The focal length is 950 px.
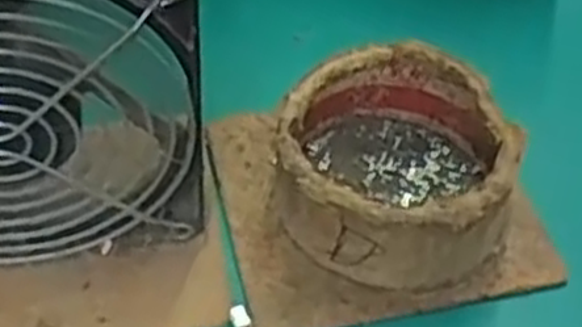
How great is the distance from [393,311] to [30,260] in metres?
0.122

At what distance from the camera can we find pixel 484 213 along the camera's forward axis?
30.4 cm

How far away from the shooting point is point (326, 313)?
0.322 meters

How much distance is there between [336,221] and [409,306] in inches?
1.65

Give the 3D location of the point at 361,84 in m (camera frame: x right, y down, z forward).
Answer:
(0.027, -0.030, 0.362)

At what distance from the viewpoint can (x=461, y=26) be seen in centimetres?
46.9

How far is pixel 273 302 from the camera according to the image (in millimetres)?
321

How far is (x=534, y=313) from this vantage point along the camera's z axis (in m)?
0.328

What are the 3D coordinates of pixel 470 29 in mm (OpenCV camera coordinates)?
(89, -66, 467)

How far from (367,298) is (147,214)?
0.256ft

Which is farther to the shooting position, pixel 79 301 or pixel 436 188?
pixel 436 188

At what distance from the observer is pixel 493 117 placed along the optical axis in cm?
34.0

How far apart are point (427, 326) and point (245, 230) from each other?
7.1 cm

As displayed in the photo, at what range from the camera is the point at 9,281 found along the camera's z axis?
323 millimetres

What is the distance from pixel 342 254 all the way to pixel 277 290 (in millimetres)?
26

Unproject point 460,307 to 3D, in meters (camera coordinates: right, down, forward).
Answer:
(0.057, 0.049, 0.326)

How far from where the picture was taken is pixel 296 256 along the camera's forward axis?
332mm

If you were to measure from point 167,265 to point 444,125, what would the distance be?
0.394 ft

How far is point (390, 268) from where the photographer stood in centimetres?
31.7
